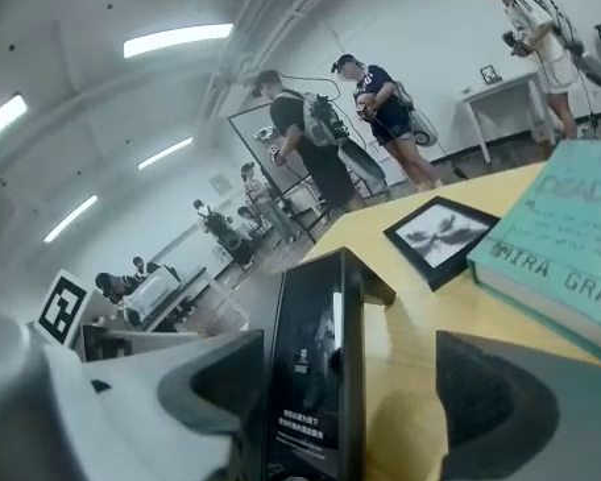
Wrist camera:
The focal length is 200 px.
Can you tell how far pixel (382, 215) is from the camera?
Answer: 388 mm, roughly.
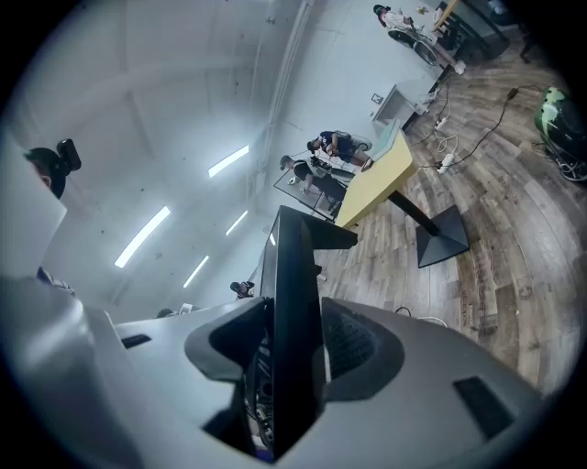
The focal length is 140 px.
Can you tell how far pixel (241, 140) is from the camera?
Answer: 3221 mm, roughly.
